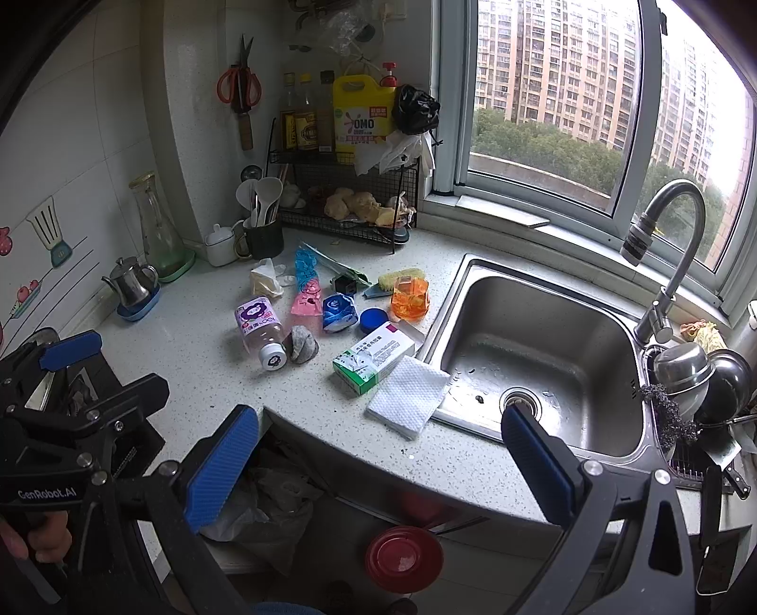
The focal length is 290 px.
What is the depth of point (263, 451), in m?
0.699
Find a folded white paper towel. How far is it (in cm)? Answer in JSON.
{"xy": [409, 395], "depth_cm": 36.1}
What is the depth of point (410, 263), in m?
0.599
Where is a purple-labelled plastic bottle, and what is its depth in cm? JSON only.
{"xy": [260, 331], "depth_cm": 39.5}
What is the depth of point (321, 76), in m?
0.474
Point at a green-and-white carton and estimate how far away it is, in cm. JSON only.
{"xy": [374, 355], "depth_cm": 39.5}
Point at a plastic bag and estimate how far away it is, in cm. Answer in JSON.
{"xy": [270, 511], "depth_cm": 70.5}
